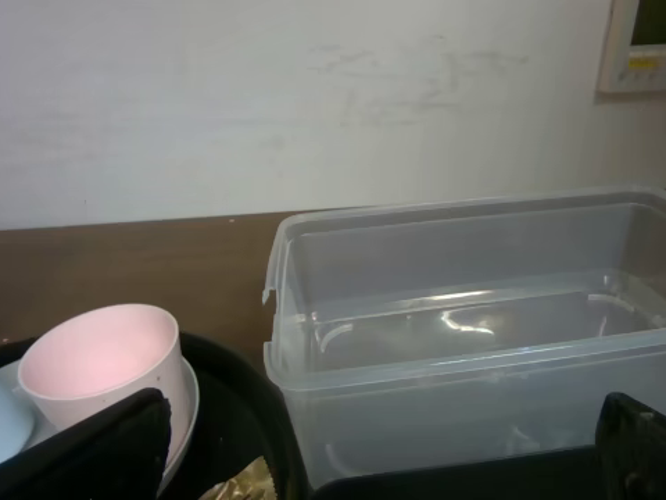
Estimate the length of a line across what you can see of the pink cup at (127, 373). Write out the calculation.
True size: about 8.2 cm
Endpoints: (31, 347), (186, 390)
Size in the image = sqrt((186 - 31)^2 + (390 - 347)^2) = 161 px
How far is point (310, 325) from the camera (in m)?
0.38
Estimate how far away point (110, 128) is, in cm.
55.9
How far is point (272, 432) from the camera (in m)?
0.29
